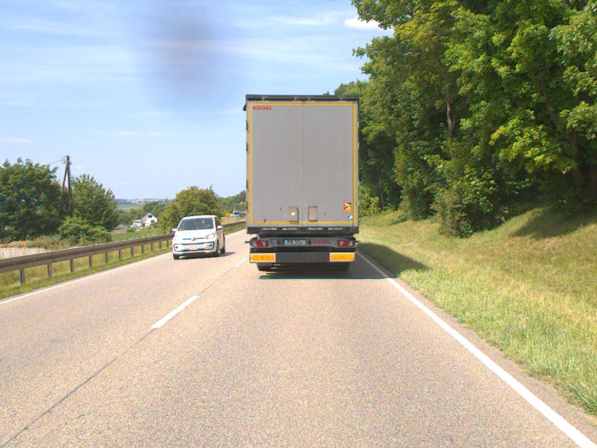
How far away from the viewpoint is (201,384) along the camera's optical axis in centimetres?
702

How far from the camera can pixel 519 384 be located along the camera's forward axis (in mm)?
6979

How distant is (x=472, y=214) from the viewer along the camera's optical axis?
36.1 m

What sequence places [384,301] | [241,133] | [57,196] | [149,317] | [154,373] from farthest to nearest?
[57,196] → [241,133] → [384,301] → [149,317] → [154,373]

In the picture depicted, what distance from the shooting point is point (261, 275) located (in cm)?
1875

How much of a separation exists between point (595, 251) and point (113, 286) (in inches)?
501

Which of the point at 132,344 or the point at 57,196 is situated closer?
the point at 132,344

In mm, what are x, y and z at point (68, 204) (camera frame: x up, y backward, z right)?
(1738, -73385, -21302)

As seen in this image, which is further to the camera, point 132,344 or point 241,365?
point 132,344

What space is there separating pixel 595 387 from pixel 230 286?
10696mm

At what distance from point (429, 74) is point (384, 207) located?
114 feet

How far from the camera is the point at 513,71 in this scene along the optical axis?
25.4 m

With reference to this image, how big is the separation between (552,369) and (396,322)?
12.5 feet

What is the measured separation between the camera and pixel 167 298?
14.5m

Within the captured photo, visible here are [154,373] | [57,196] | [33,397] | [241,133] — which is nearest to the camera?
[33,397]

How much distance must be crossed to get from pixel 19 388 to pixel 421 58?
35.2 meters

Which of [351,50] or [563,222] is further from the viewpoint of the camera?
[351,50]

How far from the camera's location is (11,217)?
71487 mm

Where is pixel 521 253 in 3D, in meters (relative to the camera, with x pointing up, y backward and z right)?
(-0.86, -23.66, 6.80)

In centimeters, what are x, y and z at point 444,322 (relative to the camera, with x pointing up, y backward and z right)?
(-130, -1083, 204)

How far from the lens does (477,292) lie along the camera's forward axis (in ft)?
44.8

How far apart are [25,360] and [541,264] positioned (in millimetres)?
15304

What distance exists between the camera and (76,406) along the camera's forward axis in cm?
626
